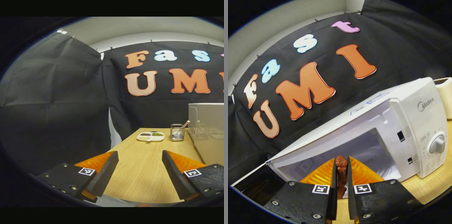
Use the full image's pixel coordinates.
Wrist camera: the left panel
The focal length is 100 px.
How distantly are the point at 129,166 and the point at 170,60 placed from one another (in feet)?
3.449

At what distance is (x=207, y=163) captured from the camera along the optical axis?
0.148 m

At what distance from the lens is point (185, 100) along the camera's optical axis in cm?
69.4

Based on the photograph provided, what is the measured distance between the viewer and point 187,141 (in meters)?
0.396

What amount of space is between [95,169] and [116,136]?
3.654 ft

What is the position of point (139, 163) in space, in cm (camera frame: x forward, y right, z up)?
(30.0, 8.7, -20.9)

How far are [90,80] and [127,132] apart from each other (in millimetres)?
780

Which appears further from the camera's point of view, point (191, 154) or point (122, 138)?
point (122, 138)

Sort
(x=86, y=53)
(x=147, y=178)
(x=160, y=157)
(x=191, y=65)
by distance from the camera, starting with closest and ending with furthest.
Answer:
(x=147, y=178)
(x=160, y=157)
(x=191, y=65)
(x=86, y=53)

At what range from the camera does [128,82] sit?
3.219ft

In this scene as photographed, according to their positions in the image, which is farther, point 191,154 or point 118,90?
point 118,90

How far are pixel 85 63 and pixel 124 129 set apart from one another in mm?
967

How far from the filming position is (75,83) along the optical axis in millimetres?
863

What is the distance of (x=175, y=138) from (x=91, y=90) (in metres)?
0.889

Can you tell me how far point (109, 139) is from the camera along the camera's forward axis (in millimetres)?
1162

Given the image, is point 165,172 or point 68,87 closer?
point 165,172

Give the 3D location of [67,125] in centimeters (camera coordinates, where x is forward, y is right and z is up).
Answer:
(75.4, -37.3, -12.2)

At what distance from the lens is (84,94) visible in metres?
0.929

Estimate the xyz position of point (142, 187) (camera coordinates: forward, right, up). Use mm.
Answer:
(174, 57, -218)

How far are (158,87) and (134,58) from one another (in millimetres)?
500

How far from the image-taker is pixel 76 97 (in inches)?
33.53

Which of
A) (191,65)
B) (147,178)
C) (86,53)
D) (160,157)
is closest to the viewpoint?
(147,178)

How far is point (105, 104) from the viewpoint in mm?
1151
